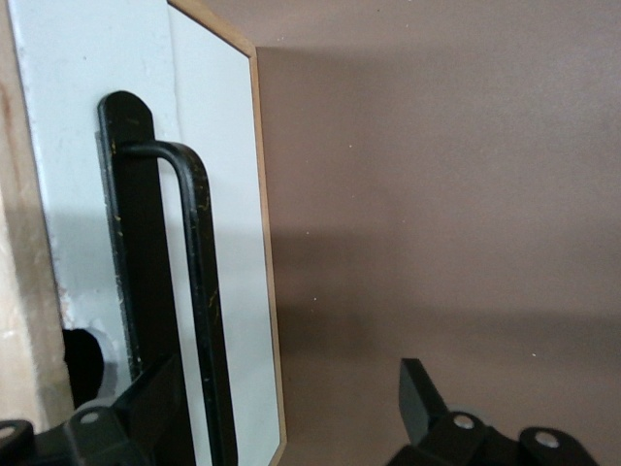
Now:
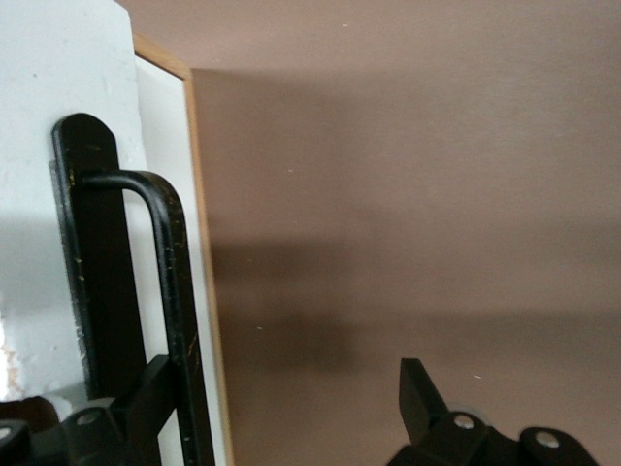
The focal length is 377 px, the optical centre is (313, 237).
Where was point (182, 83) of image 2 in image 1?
[248, 60]
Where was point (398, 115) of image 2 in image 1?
[460, 90]
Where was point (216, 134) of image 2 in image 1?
[278, 111]
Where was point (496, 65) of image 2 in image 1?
[568, 36]
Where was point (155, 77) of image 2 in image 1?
[227, 54]
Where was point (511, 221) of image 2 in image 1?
[576, 198]
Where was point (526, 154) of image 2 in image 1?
[596, 129]
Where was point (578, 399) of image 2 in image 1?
out of view
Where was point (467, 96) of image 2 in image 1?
[534, 70]
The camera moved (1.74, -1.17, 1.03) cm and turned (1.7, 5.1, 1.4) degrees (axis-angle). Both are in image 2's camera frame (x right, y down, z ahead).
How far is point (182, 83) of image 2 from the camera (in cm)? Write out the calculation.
Match in image 1: (248, 60)
Lens distortion: small
Without the rotation = (248, 60) rotated by (-1.7, -5.1, -1.4) degrees = (210, 72)
Parallax in x = 210 − 182 = 28 px
Pixels from centre = 210 − 313 = -103 px
Depth = (focal length × move right − pixels from centre × move ahead) / parallax = (377 × 1.74 − (-103) × 1.03) / 28 = (655.98 − (-106.09)) / 28 = 762.07 / 28 = 27.2 cm
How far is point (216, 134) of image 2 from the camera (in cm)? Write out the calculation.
Match in image 1: (278, 111)
Lens distortion: small
Without the rotation = (278, 111) rotated by (-1.7, -5.1, -1.4) degrees = (241, 123)
Parallax in x = 241 − 216 = 25 px
Pixels from centre = 241 − 313 = -72 px
Depth = (focal length × move right − pixels from centre × move ahead) / parallax = (377 × 1.74 − (-72) × 1.03) / 25 = (655.98 − (-74.16)) / 25 = 730.14 / 25 = 29.2 cm
